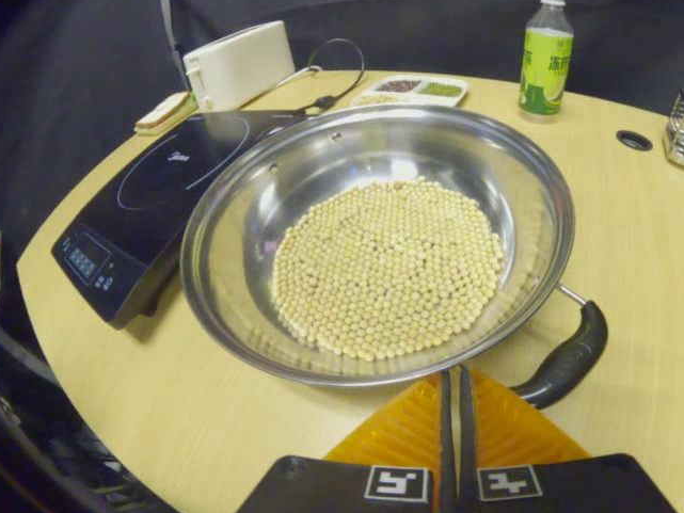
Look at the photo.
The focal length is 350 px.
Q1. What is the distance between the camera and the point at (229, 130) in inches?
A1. 16.4 inches

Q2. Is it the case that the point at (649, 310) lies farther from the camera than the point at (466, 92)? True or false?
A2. False

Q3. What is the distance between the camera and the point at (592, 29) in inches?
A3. 14.9 inches

